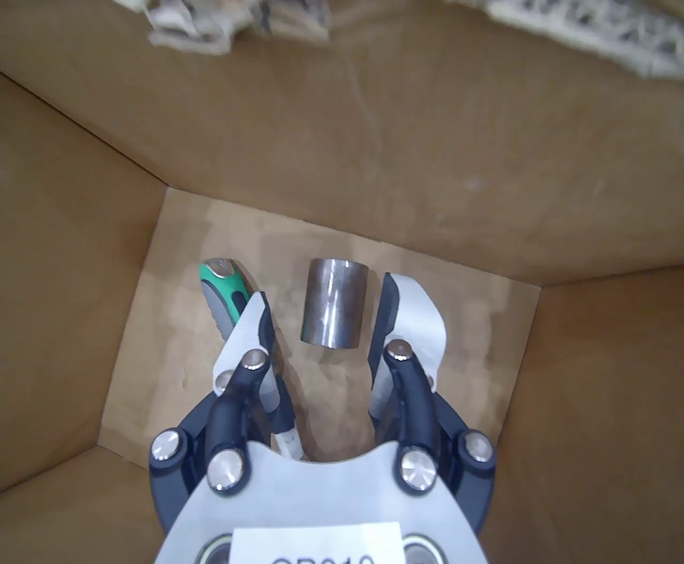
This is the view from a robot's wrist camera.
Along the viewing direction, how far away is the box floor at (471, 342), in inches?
Roughly 7.4 inches.
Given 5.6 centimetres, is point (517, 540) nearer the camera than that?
no
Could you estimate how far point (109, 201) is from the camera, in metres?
About 0.173 metres from the camera.
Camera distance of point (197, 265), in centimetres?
Estimated at 21.2 centimetres.
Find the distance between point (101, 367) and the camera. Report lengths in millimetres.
Looks like 200 millimetres.
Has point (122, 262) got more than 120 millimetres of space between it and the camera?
yes
